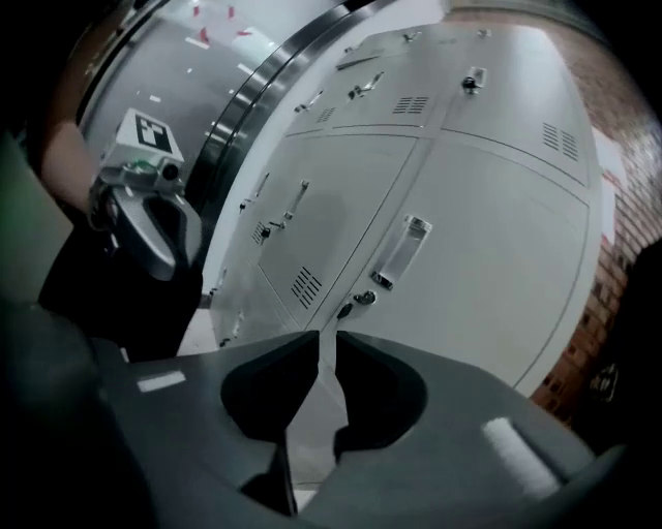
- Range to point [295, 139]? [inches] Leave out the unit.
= 18.2
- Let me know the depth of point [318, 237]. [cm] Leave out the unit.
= 30.9
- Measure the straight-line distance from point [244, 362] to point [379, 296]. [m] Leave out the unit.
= 0.195
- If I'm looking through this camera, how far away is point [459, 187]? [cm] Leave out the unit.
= 17.1
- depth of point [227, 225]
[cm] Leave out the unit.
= 60.5
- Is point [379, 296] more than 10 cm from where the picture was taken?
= yes
